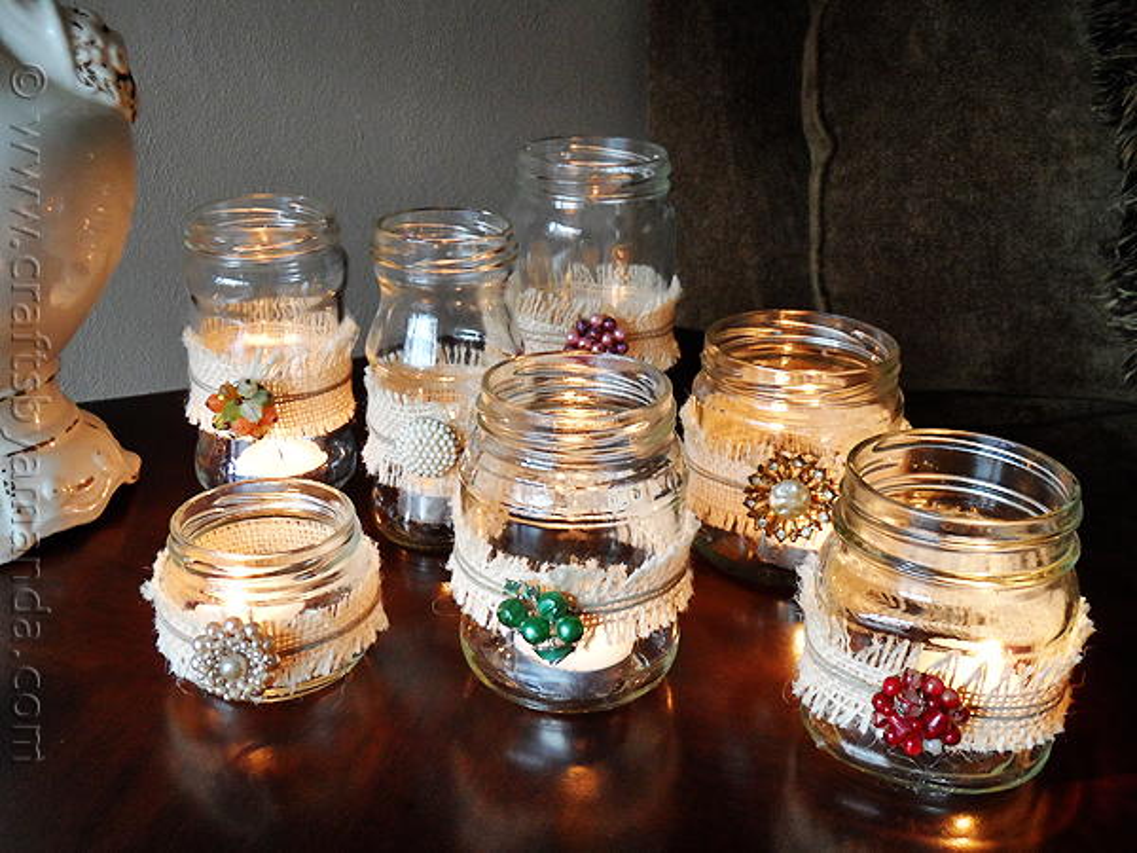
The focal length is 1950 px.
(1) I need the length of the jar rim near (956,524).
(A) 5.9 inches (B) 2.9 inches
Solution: B
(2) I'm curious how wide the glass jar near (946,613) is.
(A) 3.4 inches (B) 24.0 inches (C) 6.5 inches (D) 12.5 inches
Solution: A
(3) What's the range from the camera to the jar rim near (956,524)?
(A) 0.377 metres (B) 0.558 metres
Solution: B
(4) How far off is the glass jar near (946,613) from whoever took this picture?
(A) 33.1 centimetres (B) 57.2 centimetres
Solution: B
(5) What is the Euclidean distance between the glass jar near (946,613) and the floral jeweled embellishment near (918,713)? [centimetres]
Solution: 3.1 centimetres
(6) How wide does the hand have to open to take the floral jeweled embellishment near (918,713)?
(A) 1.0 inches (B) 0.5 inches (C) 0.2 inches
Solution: A
